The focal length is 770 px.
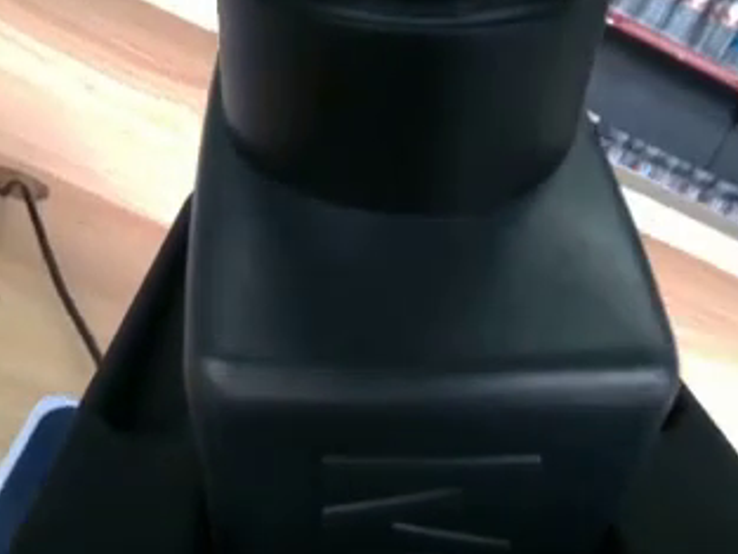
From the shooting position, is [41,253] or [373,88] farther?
[41,253]

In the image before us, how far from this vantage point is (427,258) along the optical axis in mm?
65

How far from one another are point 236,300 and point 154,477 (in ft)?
0.078

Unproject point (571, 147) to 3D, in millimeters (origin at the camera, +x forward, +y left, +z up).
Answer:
(75, -19, 12)

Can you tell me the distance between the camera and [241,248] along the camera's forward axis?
0.211ft

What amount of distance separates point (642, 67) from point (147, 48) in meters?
1.827

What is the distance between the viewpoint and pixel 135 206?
0.566m

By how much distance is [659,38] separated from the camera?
1997 mm

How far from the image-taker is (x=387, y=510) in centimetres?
6.6

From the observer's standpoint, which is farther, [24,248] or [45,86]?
[45,86]

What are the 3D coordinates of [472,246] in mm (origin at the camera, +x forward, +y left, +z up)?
(66, -9, 3)

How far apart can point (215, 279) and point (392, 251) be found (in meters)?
0.015

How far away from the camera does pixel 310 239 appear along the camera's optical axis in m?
0.065

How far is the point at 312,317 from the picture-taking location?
6.1 centimetres

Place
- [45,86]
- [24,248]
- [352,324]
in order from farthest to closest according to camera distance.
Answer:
[45,86] > [24,248] > [352,324]

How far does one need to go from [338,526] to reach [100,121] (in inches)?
20.93

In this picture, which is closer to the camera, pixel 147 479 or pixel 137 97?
pixel 147 479

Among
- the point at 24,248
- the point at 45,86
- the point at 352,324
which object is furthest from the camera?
the point at 45,86

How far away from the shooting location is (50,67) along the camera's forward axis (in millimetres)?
528

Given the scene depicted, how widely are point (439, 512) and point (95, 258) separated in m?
0.452

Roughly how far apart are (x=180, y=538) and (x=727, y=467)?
0.179ft

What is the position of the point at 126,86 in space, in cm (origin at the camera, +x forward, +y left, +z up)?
(53.4, 17.5, 13.7)

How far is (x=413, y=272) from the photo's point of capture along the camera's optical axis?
2.51 inches
